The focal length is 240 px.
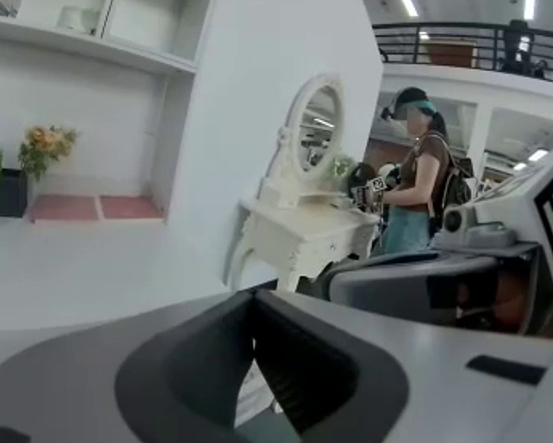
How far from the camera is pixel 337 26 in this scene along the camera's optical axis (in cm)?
130.3

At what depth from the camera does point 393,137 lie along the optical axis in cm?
490.0

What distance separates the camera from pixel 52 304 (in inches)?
13.12

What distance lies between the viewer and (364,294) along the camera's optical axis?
13.3 centimetres

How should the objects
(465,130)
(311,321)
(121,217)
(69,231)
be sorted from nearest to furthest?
(311,321), (69,231), (121,217), (465,130)

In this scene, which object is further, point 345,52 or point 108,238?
point 345,52

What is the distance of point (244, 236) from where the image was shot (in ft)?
4.353

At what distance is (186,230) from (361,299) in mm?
1100

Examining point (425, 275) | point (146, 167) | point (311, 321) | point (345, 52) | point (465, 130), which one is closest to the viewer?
point (311, 321)

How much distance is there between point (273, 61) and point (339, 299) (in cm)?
126.6

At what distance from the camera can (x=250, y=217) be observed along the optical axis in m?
1.283

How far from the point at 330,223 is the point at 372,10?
5011mm

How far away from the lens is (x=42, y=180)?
603 millimetres

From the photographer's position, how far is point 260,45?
97.4 cm

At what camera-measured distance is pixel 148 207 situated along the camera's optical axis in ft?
2.676

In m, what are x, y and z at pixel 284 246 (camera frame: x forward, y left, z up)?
(1.138, -0.038, -0.116)

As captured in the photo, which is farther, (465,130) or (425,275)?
(465,130)

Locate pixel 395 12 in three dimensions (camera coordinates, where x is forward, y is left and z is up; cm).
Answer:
(342.5, -245.5, 392.4)

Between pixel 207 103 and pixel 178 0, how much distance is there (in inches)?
17.31

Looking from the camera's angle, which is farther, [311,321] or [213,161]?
[213,161]

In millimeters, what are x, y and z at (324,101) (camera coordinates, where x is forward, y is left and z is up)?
(1498, -340, 797)

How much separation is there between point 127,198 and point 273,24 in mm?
1077

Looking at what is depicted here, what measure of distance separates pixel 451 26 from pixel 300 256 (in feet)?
16.196
